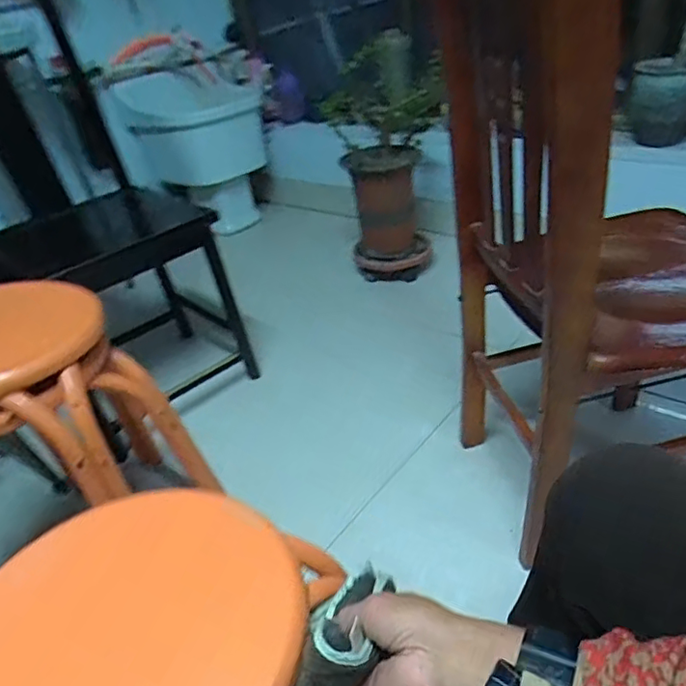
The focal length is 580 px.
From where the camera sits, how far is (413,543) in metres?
0.98

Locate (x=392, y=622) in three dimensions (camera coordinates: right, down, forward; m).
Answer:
(0.035, 0.200, 0.395)

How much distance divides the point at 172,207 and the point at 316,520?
35.21 inches

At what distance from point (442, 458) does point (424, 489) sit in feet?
0.30

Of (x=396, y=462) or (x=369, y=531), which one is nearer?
(x=369, y=531)

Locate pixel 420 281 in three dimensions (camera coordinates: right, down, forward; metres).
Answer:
(0.240, -0.186, 1.781)

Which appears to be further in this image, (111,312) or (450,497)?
(111,312)

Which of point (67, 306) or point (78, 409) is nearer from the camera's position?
point (78, 409)

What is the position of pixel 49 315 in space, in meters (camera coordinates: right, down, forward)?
(-0.418, -0.036, 0.877)

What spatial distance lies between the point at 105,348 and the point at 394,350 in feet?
3.17

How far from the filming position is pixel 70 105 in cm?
210.1

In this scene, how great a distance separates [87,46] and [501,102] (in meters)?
2.25

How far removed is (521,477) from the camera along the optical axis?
1.12 m

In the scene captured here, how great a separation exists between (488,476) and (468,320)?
0.32 m

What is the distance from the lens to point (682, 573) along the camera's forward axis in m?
0.45

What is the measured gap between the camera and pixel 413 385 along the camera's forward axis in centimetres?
165.2

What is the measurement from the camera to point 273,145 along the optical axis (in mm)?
2394

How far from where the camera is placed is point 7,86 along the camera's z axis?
1449 mm

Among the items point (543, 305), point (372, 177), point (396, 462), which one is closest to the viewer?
point (543, 305)

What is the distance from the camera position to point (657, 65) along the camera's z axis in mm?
1501

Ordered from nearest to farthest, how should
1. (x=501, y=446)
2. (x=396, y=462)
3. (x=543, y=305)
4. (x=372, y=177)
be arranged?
(x=543, y=305) → (x=501, y=446) → (x=396, y=462) → (x=372, y=177)

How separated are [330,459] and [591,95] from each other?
4.043ft

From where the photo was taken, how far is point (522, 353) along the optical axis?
1062 mm
